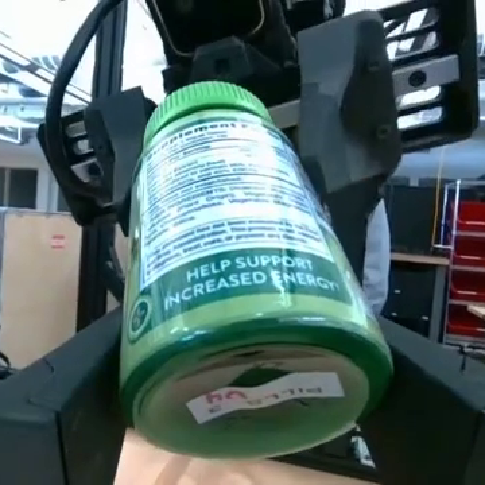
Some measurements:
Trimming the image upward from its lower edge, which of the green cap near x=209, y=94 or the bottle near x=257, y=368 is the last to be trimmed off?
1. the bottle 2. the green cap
2.
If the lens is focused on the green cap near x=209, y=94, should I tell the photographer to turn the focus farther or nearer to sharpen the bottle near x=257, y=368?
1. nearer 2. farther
1.
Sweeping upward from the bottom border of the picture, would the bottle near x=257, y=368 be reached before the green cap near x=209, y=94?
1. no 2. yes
2.
